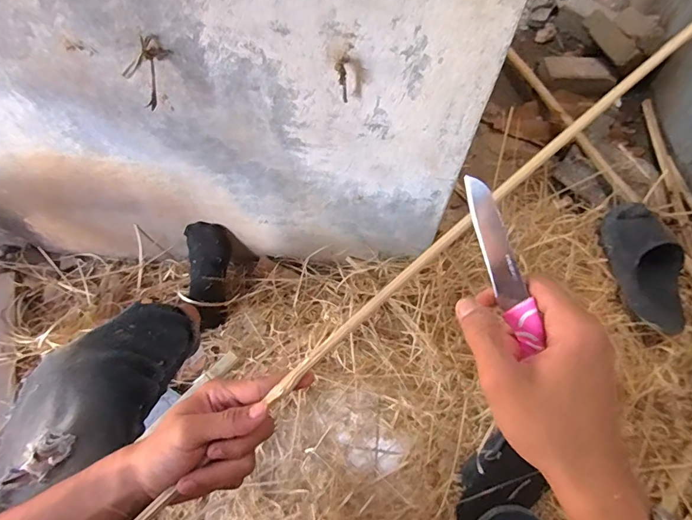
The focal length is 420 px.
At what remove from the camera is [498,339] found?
0.272 metres

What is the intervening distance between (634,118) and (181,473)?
4.727 ft

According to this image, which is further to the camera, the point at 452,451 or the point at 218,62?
the point at 452,451

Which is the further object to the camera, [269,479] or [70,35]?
[269,479]

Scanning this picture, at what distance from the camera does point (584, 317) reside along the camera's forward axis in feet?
0.846

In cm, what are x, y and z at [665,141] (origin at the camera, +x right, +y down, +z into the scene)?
(86.8, -32.2, 119.3)

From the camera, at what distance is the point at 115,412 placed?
0.422m

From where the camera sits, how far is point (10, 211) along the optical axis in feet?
2.924

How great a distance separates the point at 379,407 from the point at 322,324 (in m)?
0.197

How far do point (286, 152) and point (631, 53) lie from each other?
1.129 meters

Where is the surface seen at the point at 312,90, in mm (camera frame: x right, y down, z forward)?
(-45, -223, 548)

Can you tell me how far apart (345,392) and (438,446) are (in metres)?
0.195

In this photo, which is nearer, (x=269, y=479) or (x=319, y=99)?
(x=319, y=99)

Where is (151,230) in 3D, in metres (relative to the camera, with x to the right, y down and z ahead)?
(-0.421, -0.065, 0.878)

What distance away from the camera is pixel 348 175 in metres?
0.686

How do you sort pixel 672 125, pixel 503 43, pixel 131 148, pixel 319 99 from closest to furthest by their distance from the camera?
pixel 503 43
pixel 319 99
pixel 131 148
pixel 672 125

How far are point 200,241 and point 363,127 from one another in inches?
17.11

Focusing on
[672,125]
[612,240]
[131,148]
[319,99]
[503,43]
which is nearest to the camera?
[503,43]

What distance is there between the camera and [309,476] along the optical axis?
2.486ft

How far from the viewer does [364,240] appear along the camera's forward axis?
33.02 inches

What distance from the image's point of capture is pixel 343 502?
72.7cm

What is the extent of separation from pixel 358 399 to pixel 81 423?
0.534 metres

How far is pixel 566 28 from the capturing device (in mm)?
1423
